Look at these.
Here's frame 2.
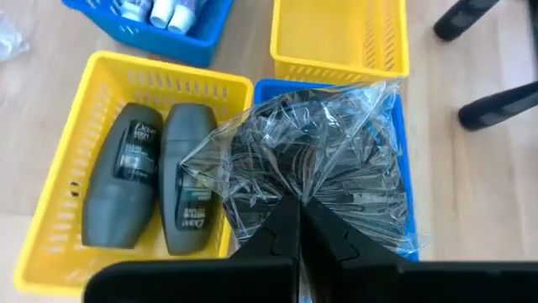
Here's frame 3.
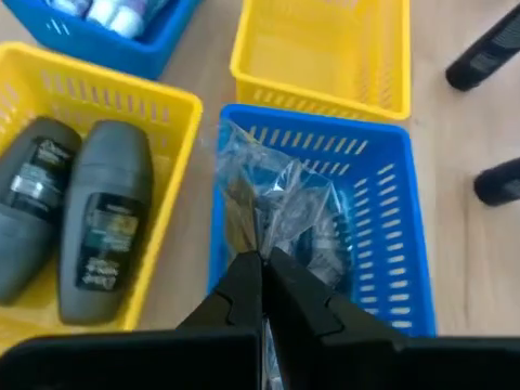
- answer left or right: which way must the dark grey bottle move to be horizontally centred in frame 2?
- Right
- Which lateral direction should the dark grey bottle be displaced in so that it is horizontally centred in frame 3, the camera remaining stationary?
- Right
